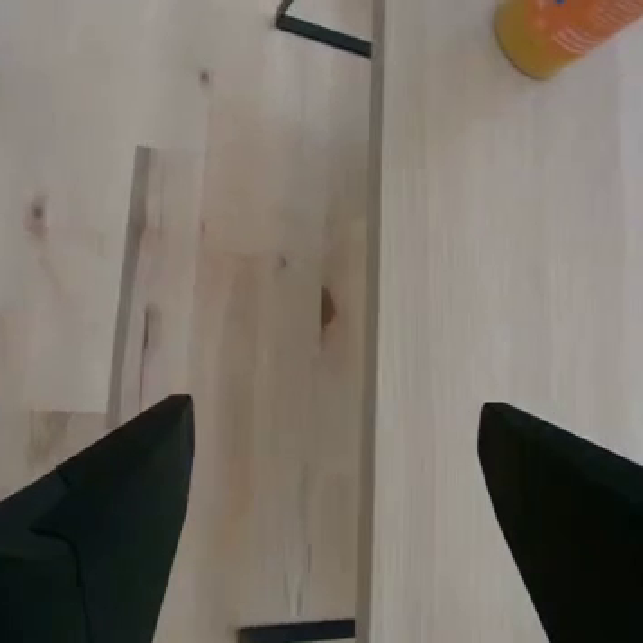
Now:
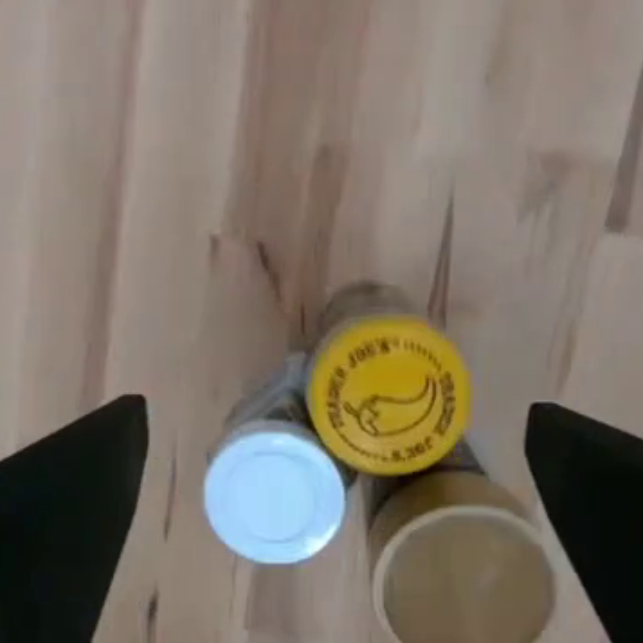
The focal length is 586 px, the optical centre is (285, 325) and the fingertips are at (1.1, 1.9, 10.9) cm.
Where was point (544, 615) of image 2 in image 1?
out of view
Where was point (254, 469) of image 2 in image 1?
out of view
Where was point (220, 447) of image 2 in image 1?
out of view
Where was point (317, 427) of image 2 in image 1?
out of view
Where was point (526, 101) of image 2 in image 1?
[26, 372]
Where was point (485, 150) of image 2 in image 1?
out of view
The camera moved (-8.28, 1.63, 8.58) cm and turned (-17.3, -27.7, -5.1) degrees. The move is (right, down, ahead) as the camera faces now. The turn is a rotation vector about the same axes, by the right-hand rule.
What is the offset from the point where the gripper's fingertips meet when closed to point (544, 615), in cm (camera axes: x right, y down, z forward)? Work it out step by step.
Match in image 1: out of view, so can't triangulate
Estimated depth: about 17.7 cm
Right of the camera: about 7.9 cm
Down from the camera: about 8.9 cm
From the fingertips = (right, down, depth) - fingertips = (7.9, 8.9, 17.7) - (1.1, 1.9, 10.9) = (6.8, 7.0, 6.8) cm
Would closing now pinch that exact spot? no
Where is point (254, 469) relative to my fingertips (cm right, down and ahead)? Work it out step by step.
Match in image 1: out of view, so can't triangulate
Estimated depth: about 18.2 cm
Right of the camera = (x - centre x) * depth / focal length = (254 - 285) * 18.2 / 586 = -1.0 cm
Down from the camera = (y - centre y) * depth / focal length = (469 - 325) * 18.2 / 586 = 4.5 cm
From the fingertips = (right, down, depth) - fingertips = (-1.0, 4.5, 18.2) - (1.1, 1.9, 10.9) = (-2.1, 2.6, 7.3) cm
Would closing now pinch that exact spot? no
